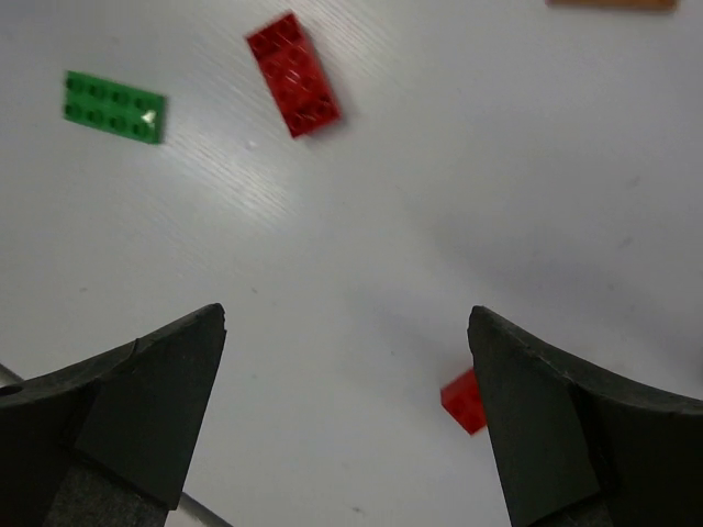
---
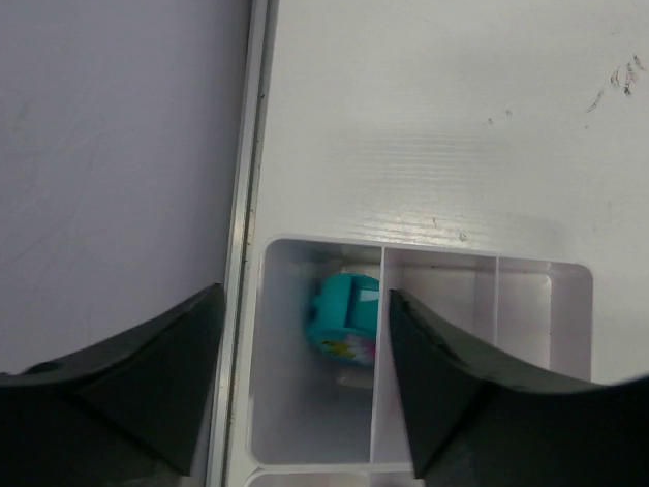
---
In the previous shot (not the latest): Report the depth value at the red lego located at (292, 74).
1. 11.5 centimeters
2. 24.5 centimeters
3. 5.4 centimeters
2. 24.5 centimeters
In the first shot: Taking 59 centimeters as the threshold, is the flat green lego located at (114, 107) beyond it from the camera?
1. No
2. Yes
1. No
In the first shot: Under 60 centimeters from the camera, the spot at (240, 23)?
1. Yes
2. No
1. Yes
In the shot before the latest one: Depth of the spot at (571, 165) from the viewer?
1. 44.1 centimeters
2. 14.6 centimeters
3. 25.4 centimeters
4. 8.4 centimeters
3. 25.4 centimeters
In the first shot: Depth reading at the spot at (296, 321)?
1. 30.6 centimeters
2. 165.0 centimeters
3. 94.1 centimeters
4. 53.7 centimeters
1. 30.6 centimeters
